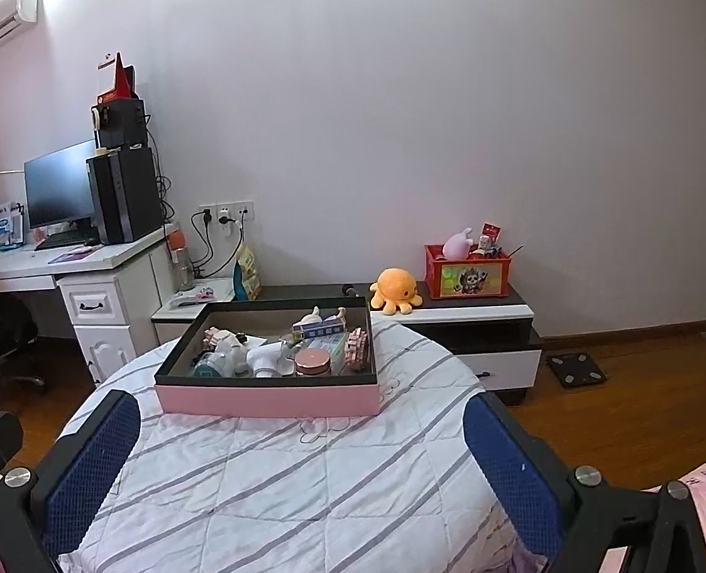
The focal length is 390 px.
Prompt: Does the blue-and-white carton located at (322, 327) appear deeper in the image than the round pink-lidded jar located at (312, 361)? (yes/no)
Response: Yes

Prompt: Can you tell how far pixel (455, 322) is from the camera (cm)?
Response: 135.5 cm

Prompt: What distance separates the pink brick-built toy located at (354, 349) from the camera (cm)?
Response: 50.9 cm

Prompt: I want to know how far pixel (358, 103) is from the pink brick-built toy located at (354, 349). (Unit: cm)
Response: 125.1 cm

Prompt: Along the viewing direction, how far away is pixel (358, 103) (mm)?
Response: 1452 mm

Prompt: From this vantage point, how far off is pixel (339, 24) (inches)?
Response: 52.5 in

